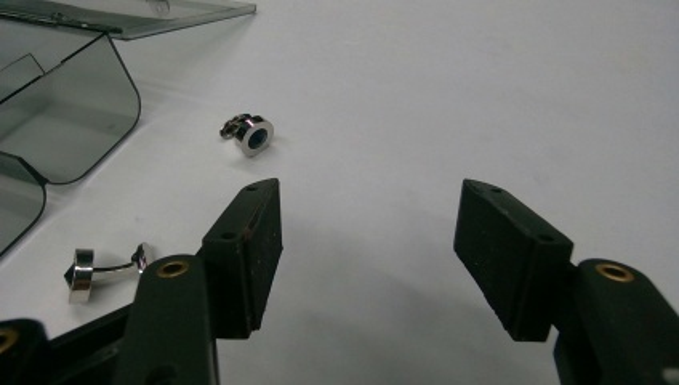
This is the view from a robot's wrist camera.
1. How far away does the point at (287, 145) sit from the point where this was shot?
0.165 m or so.
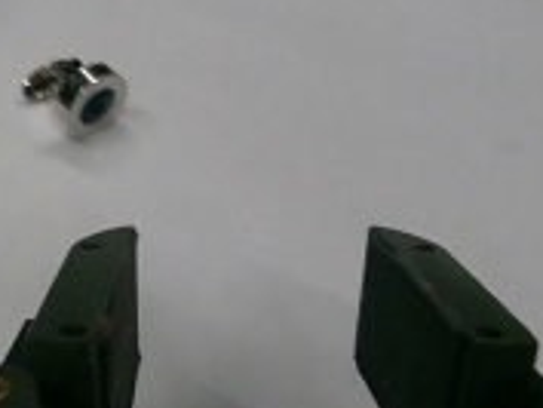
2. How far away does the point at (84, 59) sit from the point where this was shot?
0.182 m or so.
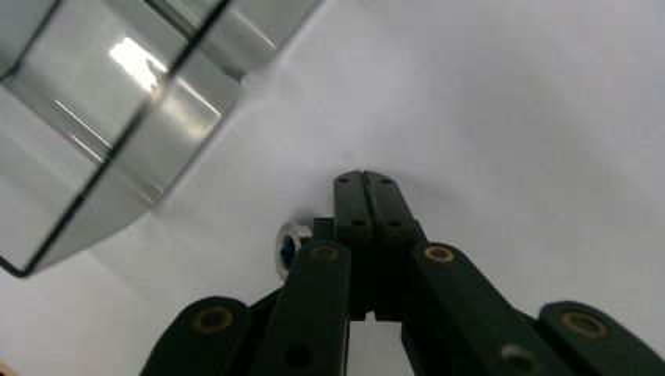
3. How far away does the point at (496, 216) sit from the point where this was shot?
0.108 m or so.
